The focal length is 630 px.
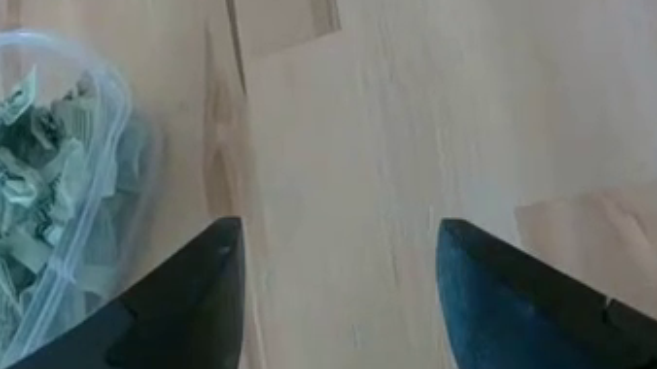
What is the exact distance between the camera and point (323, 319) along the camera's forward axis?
0.220 metres

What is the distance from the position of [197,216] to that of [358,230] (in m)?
0.066

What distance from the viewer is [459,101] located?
0.215 meters

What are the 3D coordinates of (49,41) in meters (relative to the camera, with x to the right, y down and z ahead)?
(-0.136, -0.069, 0.292)

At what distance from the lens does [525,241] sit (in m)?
0.201

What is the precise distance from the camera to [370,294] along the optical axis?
21.6 centimetres

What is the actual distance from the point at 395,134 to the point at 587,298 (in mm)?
147

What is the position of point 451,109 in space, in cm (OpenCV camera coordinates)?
(4.1, -2.6, 21.6)

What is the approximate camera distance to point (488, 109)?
8.31 inches

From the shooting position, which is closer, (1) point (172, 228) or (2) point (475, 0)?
(2) point (475, 0)

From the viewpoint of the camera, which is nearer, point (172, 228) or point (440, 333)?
point (440, 333)

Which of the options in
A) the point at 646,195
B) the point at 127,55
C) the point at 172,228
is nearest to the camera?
the point at 646,195

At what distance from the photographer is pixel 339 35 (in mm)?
236

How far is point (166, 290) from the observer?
77 mm

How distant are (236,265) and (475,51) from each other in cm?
15.0

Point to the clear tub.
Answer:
(0, 226)

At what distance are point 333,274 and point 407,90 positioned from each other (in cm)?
6.9

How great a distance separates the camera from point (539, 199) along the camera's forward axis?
0.660 ft
